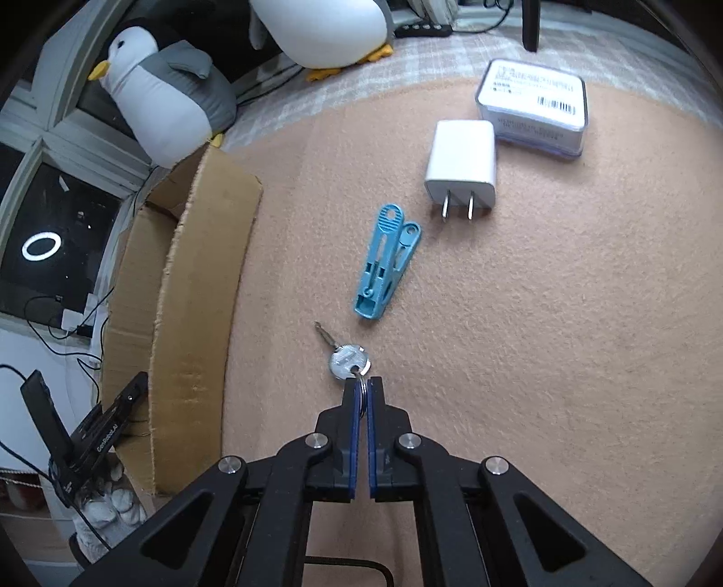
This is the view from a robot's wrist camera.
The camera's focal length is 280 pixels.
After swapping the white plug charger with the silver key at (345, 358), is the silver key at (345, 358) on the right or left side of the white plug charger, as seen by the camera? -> right
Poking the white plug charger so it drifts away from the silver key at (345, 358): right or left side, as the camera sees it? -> left
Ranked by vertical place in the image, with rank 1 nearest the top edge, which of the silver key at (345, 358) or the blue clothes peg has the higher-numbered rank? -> the silver key
